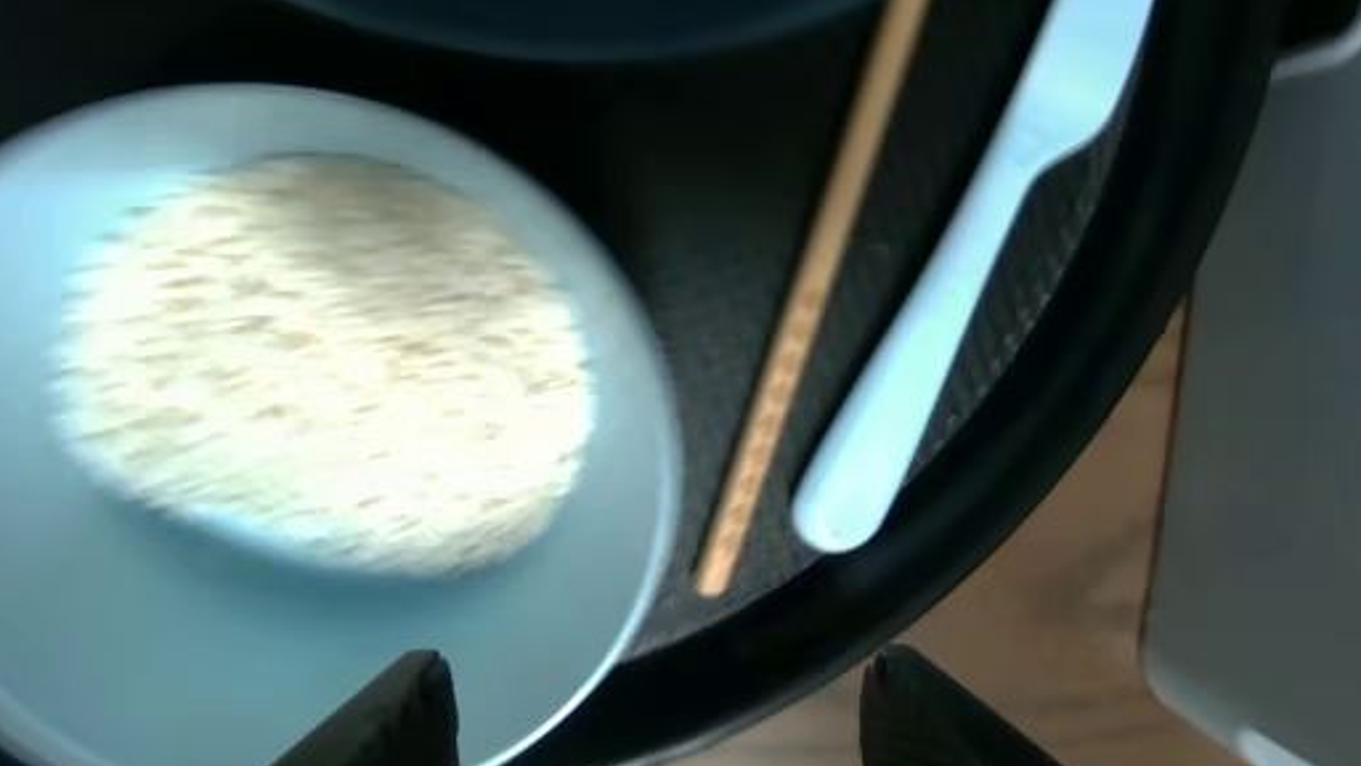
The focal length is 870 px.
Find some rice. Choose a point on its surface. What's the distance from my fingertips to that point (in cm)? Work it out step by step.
Where the fingertips would meet: at (653, 693), depth ≈ 9.5 cm
Rice: at (322, 383), depth ≈ 16.6 cm
Forward = object depth - fingertip depth = 16.6 - 9.5 = 7.1 cm
Right of the fingertips ≈ -6.5 cm
Down from the fingertips ≈ -3.5 cm
Total distance = √(forward² + right² + down²) = √(7.1² + (-6.5)² + (-3.5)²) = 10.2 cm
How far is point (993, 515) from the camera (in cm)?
19.1
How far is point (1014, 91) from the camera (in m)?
0.18
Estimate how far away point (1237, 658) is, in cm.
20.3
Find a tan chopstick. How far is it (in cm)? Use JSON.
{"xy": [847, 186], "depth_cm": 17.7}
